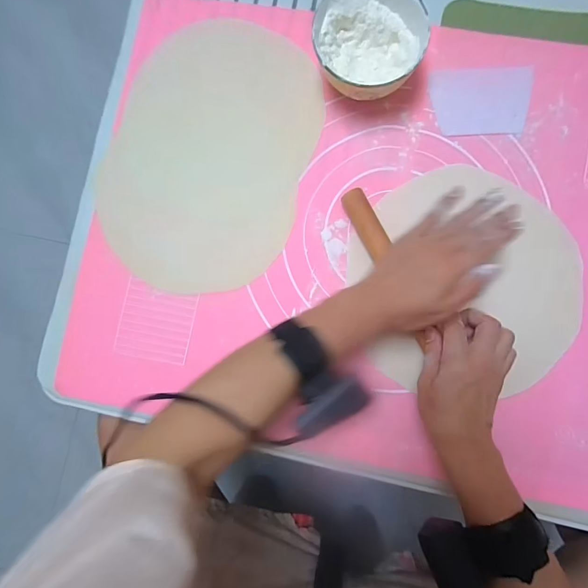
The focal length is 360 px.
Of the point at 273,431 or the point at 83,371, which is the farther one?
the point at 83,371

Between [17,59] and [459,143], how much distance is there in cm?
122.4

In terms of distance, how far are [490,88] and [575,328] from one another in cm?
28.6

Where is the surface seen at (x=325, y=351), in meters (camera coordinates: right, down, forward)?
(0.027, 0.048, 0.296)

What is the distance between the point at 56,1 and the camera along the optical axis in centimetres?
100.6

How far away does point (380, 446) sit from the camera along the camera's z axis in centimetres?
39.2

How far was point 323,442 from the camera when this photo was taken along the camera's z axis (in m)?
0.401

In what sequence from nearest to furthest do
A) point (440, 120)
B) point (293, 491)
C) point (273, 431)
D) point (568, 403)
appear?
point (273, 431), point (568, 403), point (440, 120), point (293, 491)

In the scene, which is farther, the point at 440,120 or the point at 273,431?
the point at 440,120

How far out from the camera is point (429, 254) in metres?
0.311

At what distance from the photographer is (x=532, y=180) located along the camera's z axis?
38.7 centimetres

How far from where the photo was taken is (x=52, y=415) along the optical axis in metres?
1.465

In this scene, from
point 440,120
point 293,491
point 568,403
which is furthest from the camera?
point 293,491

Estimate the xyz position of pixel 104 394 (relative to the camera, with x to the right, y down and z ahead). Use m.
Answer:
(-0.219, 0.117, 0.423)

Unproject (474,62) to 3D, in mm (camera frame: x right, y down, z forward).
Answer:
(210, -268, 407)

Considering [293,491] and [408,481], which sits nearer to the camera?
[408,481]

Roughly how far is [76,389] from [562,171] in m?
0.607

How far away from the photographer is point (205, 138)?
412 mm

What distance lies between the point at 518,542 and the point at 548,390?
16.8 cm

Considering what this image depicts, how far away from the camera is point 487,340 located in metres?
0.316

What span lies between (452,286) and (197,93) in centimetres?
34.7

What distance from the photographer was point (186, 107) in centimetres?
41.0

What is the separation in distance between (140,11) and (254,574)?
27.71 inches
